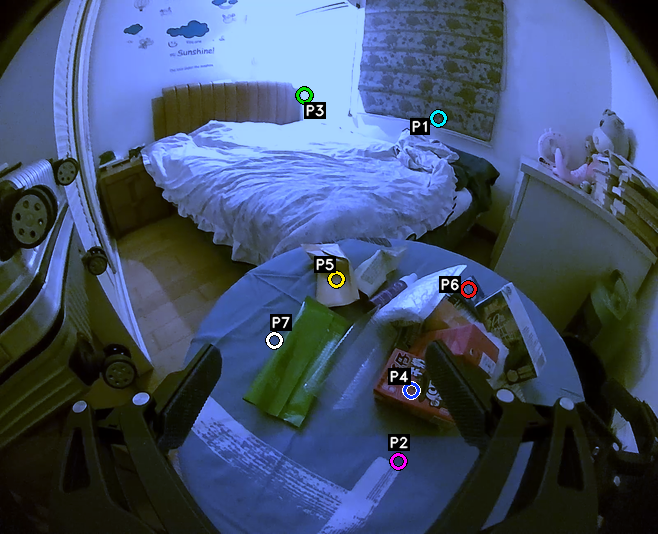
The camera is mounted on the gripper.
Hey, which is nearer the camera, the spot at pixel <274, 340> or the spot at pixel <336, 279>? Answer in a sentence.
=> Of the spot at pixel <274, 340> and the spot at pixel <336, 279>, the one in front from the camera's view is the spot at pixel <274, 340>.
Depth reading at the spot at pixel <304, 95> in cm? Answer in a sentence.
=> The distance between the lens and the spot at pixel <304, 95> is 229.4 centimeters.
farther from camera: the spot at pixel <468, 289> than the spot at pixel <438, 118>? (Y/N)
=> N.
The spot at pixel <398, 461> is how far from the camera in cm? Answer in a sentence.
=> Seen from the camera, the spot at pixel <398, 461> lies at a depth of 17.8 centimeters.
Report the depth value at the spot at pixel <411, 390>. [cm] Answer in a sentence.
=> From where the picture was taken, the spot at pixel <411, 390> is about 20.6 centimeters away.
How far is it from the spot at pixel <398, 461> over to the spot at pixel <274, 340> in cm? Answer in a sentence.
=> Measured point to point, the spot at pixel <398, 461> and the spot at pixel <274, 340> are 18.7 centimeters apart.
